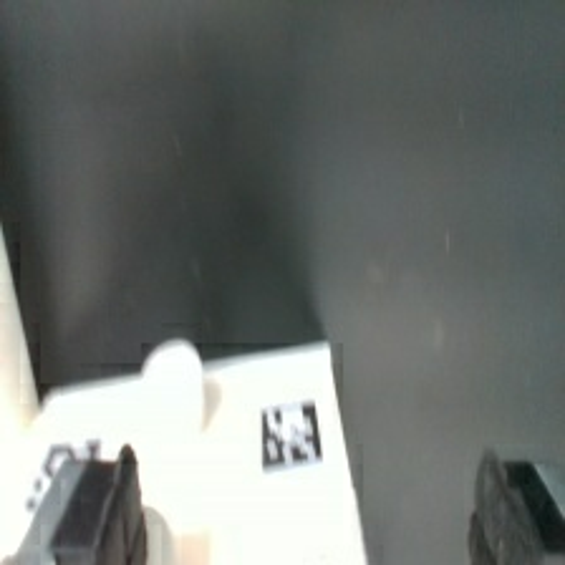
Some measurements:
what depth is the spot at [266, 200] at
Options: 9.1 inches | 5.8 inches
5.8 inches
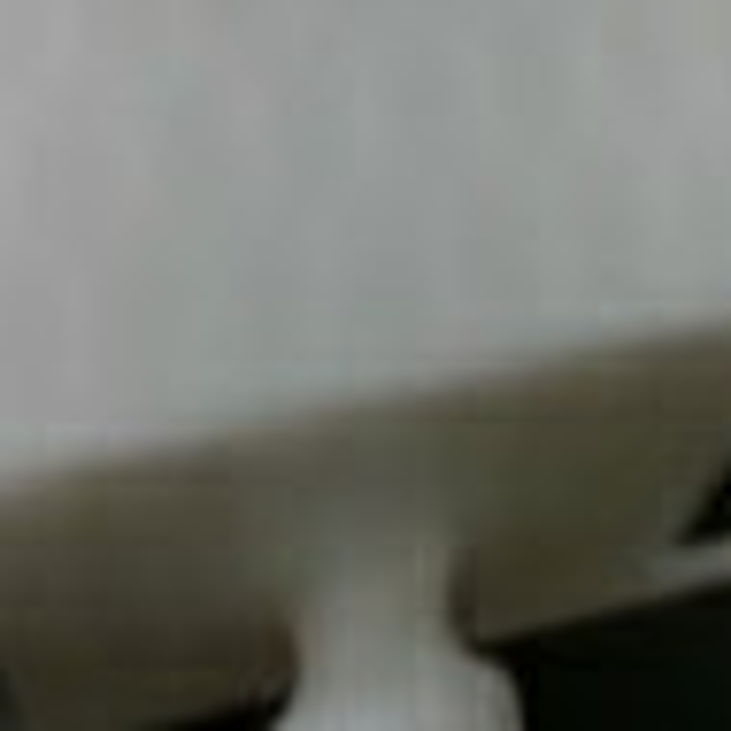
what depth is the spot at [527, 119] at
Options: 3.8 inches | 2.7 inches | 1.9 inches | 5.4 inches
2.7 inches
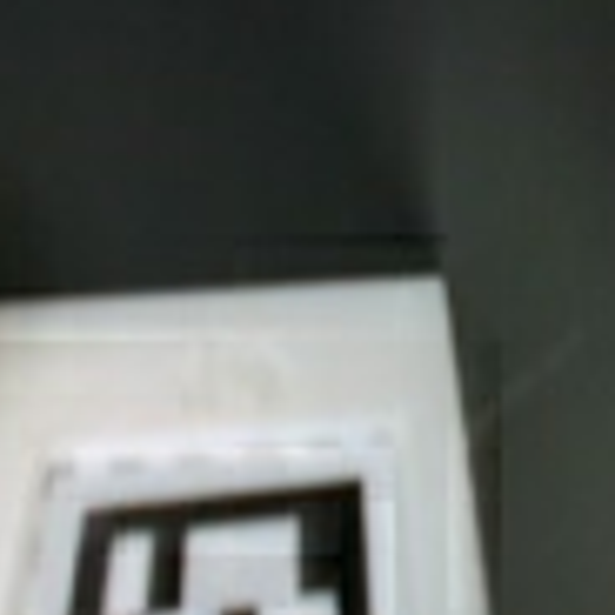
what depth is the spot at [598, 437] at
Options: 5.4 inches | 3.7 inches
3.7 inches
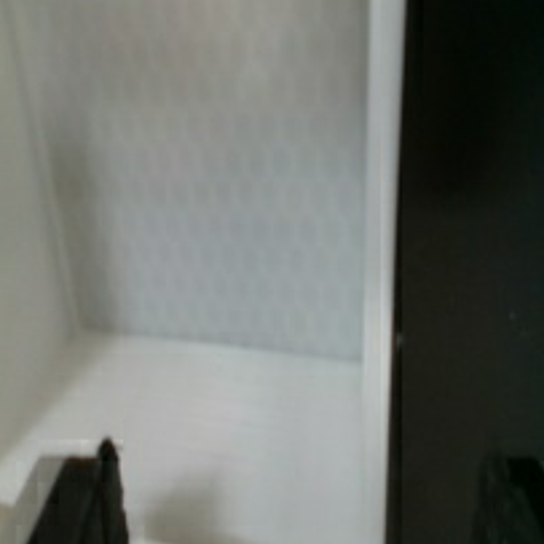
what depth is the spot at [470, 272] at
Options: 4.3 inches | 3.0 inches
4.3 inches
